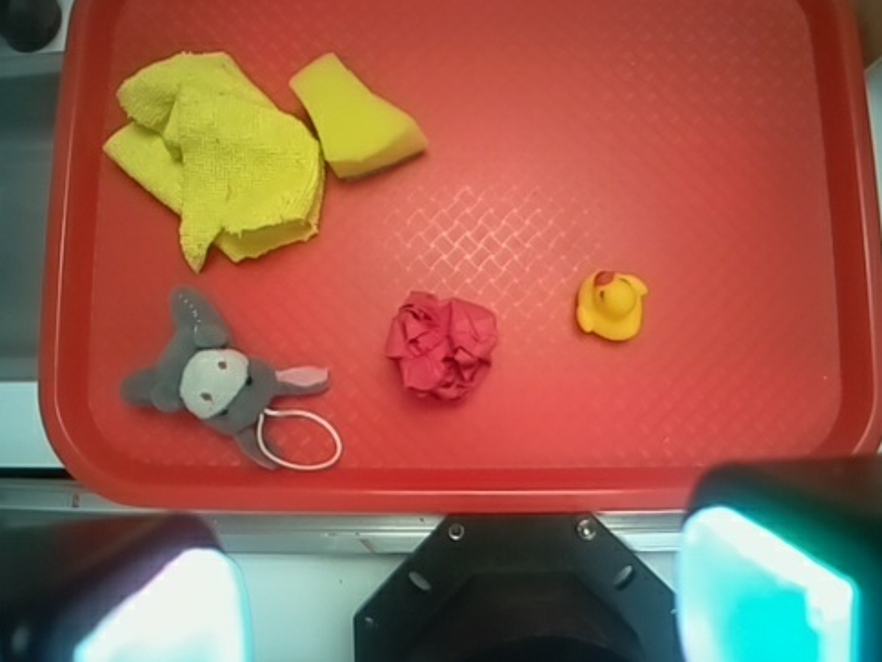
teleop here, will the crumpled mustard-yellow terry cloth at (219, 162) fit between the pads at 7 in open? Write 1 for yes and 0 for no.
1
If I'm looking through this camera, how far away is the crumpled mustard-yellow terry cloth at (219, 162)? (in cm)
That's 27 cm.
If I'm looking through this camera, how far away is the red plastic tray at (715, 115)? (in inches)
I'd estimate 12 in.
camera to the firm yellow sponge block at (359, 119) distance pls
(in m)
It's about 0.27 m away.
